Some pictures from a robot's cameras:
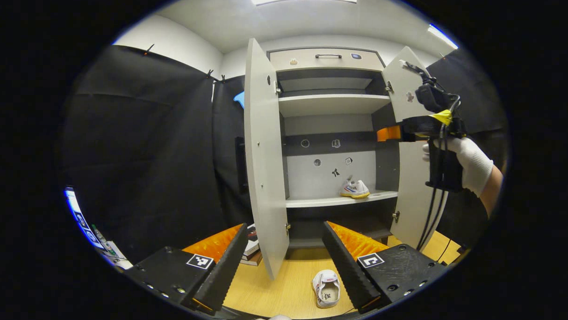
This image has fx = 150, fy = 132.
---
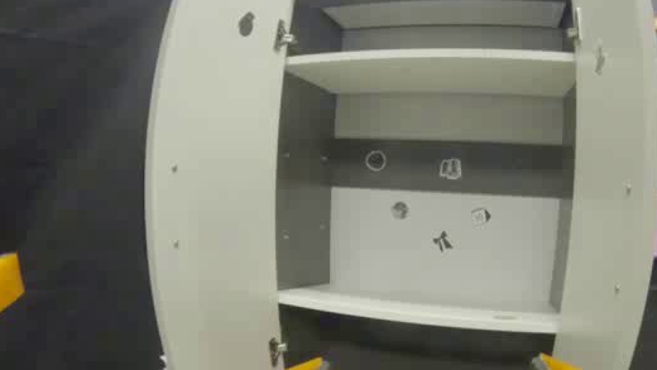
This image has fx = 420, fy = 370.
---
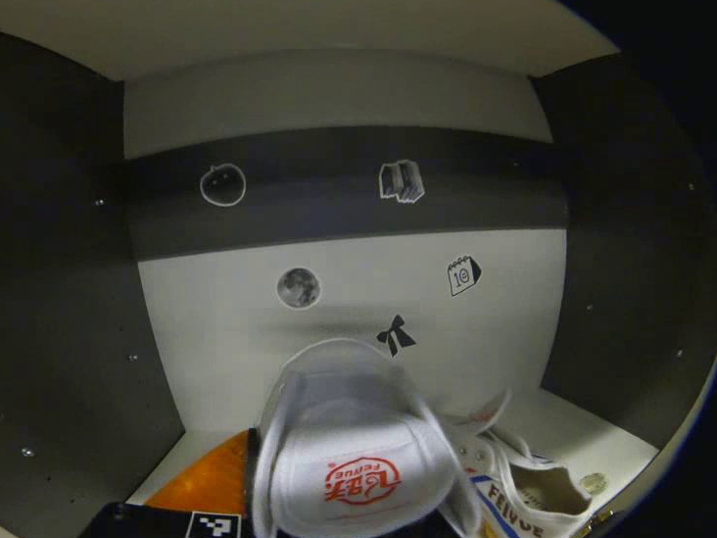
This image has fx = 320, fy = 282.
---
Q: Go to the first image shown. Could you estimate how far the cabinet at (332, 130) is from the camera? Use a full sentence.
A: The estimated depth of the cabinet at (332, 130) from the camera is 709 mm.
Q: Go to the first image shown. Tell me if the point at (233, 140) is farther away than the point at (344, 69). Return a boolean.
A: true
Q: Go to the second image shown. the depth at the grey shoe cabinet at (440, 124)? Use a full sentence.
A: The distance from the camera to the grey shoe cabinet at (440, 124) is 811 mm.
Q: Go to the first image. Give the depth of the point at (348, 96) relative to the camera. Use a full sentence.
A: In camera coordinates, the point at (348, 96) has a depth of 455 mm.
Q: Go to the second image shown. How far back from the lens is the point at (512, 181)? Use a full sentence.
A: Seen from the camera, the point at (512, 181) lies at a depth of 748 mm.
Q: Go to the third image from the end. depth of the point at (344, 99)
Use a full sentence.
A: The estimated depth of the point at (344, 99) from the camera is 481 mm.
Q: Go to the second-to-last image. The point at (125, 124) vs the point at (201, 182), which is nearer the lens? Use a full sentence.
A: Between the point at (125, 124) and the point at (201, 182), the lens is nearest to the point at (201, 182).
